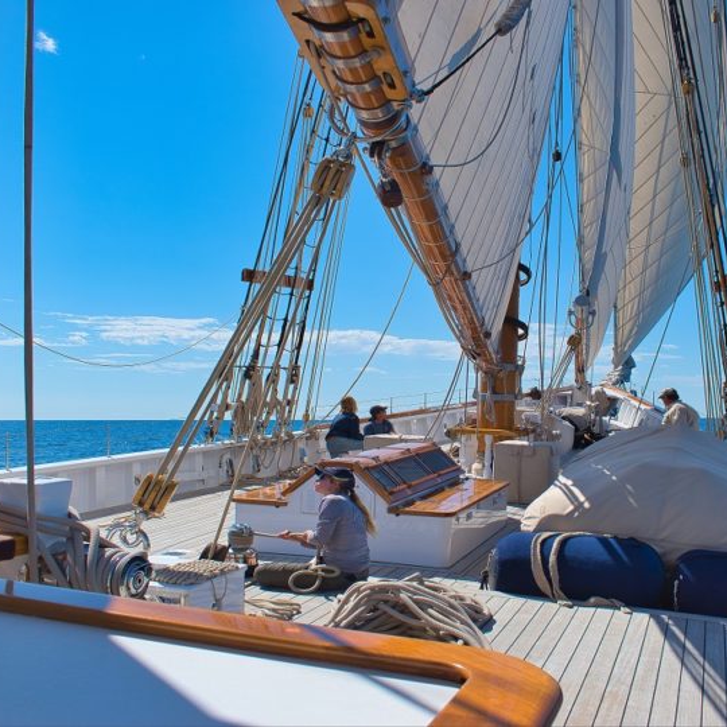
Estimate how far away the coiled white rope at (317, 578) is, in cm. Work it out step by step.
Opposite edges: (286, 580), (348, 580)
Real size: about 36.7 cm
Apparent size = 348 - 286 = 62 px
Focal length: about 830 px
Distance from the camera = focal length * real size / apparent size = 830 * 36.7 / 62 = 491.3 cm
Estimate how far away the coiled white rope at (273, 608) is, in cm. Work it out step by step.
Opposite edges: (246, 606), (301, 610)
Real size: about 29.0 cm
Apparent size = sqrt((301 - 246)^2 + (610 - 606)^2) = 55 px
Distance from the camera = focal length * real size / apparent size = 830 * 29.0 / 55 = 437.6 cm
